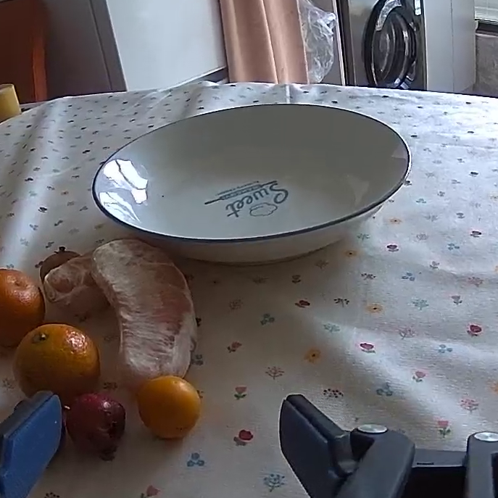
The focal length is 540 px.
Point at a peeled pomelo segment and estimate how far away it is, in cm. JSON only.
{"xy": [146, 289], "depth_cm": 26.1}
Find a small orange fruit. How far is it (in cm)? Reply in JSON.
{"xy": [6, 306], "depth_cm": 27.2}
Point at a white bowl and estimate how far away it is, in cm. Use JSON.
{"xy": [255, 181], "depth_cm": 38.5}
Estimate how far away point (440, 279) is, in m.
0.264
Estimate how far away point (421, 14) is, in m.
1.843
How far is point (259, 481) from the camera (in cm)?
19.3
